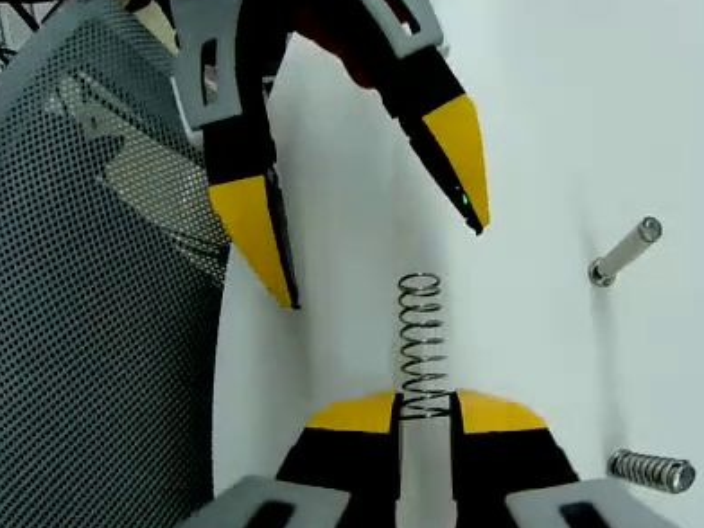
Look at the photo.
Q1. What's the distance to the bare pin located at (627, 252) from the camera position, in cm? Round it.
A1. 14

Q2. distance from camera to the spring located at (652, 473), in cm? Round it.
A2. 10

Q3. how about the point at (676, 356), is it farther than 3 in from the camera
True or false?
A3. true

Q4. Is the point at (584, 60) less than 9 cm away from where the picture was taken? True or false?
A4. false

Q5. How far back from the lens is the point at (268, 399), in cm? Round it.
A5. 19

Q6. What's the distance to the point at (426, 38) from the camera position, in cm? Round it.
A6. 12

